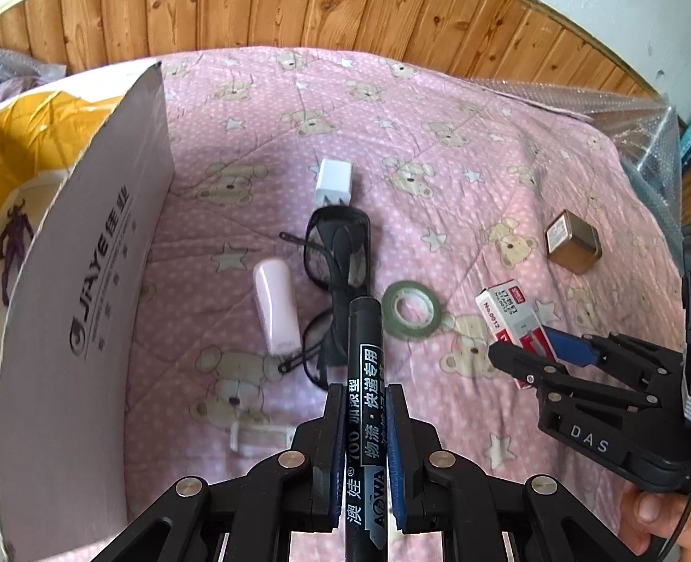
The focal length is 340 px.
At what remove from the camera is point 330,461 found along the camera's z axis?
0.250ft

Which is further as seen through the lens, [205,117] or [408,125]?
[408,125]

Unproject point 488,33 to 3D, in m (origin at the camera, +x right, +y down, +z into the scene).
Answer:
(0.249, -0.459, 0.448)

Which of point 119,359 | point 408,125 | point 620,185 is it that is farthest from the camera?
point 620,185

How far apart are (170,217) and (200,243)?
0.043 meters

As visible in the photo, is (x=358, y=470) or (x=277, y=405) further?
(x=277, y=405)

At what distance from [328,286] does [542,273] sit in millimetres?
206

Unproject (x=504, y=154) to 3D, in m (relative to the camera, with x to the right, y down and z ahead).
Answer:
(0.218, -0.181, 0.409)

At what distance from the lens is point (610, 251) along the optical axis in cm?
36.9

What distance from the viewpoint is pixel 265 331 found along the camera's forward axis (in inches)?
8.72

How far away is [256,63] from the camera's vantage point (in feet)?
1.391

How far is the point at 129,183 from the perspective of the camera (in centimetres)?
17.7

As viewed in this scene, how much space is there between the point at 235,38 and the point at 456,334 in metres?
0.564

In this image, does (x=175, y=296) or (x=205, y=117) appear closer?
(x=175, y=296)

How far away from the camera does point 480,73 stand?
527 millimetres

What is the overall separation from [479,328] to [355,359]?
172mm

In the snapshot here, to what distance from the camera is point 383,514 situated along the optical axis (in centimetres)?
8.6

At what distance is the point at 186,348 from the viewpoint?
20.5 cm

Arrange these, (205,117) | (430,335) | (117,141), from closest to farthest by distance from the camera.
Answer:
(117,141) → (430,335) → (205,117)

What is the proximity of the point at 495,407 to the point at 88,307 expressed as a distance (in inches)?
10.81

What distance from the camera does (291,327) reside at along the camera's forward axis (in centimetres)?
19.8

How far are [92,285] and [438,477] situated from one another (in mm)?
178

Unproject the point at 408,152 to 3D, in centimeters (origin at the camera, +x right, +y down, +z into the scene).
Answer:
(7.0, -14.7, 35.9)
